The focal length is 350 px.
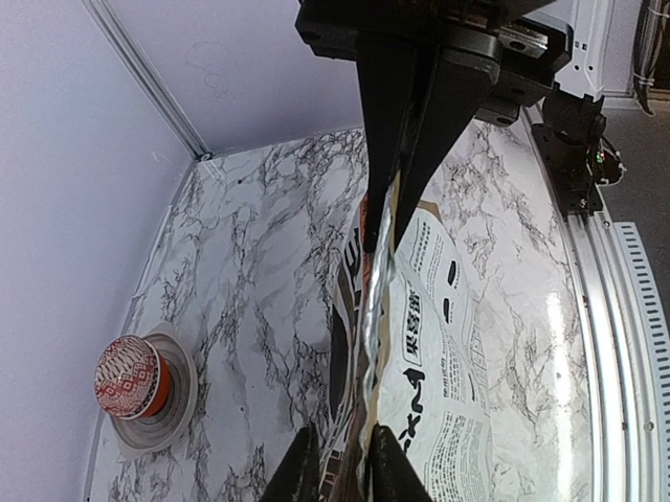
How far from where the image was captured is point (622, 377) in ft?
0.986

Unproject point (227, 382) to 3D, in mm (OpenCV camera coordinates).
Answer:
(-156, 169, 446)

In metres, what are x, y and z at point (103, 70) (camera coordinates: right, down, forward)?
(-0.475, -0.373, 0.524)

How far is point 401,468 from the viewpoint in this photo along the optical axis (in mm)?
69

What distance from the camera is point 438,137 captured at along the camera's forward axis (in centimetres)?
11.1

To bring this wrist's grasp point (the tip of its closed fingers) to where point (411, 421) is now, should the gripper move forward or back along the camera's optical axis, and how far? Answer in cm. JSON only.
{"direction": "forward", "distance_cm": 2.9}

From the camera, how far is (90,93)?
0.503 meters

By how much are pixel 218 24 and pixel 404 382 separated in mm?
688

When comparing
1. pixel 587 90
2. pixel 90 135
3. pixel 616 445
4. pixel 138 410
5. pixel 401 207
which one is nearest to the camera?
pixel 401 207

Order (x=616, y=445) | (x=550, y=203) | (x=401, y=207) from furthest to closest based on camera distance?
(x=550, y=203) → (x=616, y=445) → (x=401, y=207)

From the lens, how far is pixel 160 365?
0.415 meters

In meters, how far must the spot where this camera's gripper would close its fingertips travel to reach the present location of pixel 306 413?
0.334

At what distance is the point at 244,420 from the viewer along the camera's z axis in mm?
410

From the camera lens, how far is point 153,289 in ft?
1.921

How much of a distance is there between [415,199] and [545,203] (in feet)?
1.393

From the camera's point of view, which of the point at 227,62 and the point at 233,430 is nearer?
the point at 233,430

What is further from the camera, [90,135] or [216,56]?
[216,56]

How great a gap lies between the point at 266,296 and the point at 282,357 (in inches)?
3.90

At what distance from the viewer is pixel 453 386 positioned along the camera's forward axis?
0.162 m

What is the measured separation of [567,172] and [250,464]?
1.954ft

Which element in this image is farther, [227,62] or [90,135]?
[227,62]

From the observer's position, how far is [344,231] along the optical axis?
52.5 cm

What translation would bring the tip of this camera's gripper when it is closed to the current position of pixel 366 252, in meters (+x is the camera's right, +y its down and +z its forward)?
(0.008, -0.055, 0.038)

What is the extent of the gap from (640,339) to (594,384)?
0.287 feet

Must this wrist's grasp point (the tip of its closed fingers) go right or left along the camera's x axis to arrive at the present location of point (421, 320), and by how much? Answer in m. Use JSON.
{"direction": "right", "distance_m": 0.034}

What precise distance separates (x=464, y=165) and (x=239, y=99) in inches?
19.16

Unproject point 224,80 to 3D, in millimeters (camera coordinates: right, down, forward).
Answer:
(-244, -371, 646)
